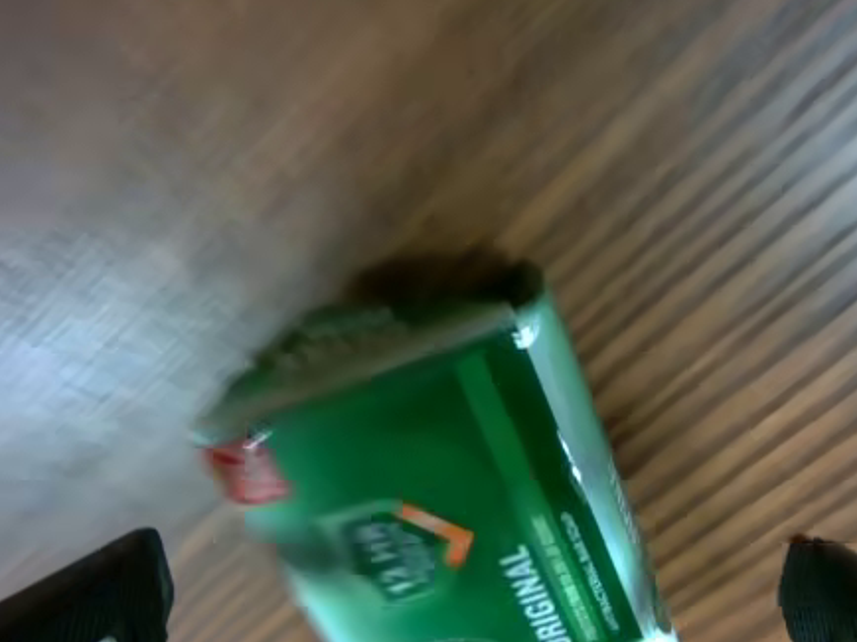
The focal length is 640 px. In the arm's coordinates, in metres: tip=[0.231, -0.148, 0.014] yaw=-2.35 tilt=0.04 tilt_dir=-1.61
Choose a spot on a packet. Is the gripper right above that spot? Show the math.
Packet: pixel (441, 508)
Spot straight below the gripper: (490, 558)
Offset right in the image: about -0.007 m
Offset up in the image: about 0.010 m
Image right, in the arm's axes = (cos(yaw), sin(yaw)) = (cos(-2.35), sin(-2.35)) = (-0.703, -0.711)
Image up, in the arm's axes = (-sin(yaw), cos(yaw)) = (0.711, -0.703)
Move = offset right * image right + offset up * image up = -0.007 * (-0.703, -0.711) + 0.010 * (0.711, -0.703) = (0.012, -0.002) m
Target = tip + move = (0.231, -0.148) + (0.012, -0.002) = (0.243, -0.150) m
Length of the move = sqrt(0.012^2 + (-0.002)^2) = 0.012 m
Lined up (within 0.02 m)? 0.012 < 0.02, so yes
